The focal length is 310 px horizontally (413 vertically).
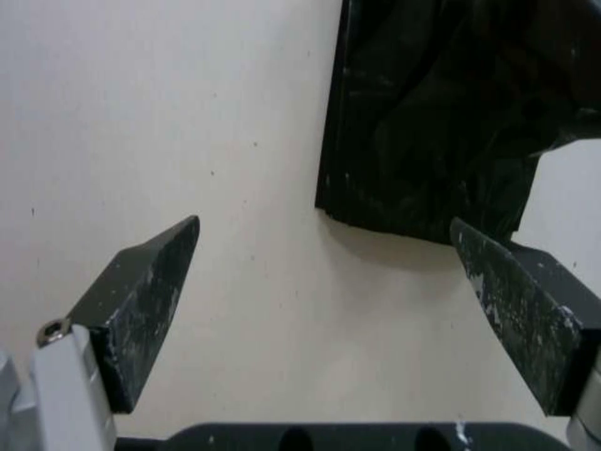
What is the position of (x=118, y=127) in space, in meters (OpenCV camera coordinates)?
(-0.273, -0.114, 0.456)

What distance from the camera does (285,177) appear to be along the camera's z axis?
483 millimetres

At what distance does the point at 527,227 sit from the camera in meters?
0.51

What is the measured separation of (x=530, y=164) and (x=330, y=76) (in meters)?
0.31

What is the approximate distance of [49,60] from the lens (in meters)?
0.43

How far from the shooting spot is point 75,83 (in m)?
0.44

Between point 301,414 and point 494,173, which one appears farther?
point 301,414

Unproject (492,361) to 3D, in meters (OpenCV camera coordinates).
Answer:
(0.364, 0.187, 0.569)

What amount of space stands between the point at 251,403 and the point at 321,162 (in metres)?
0.36

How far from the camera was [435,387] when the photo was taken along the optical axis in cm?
57.9

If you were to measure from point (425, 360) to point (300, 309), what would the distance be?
0.814 ft

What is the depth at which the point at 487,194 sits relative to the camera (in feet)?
1.45

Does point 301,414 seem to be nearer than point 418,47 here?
No

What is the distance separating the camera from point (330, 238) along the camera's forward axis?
20.03 inches

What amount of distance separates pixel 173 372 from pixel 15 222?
1.016 feet

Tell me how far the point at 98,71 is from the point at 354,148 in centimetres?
38.2

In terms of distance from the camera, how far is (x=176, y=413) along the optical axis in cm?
57.0

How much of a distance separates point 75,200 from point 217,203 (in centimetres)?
22.3

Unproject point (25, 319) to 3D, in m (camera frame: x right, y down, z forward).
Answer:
(-0.466, 0.117, 0.514)

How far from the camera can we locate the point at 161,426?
1.892ft

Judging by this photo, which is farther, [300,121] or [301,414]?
[301,414]
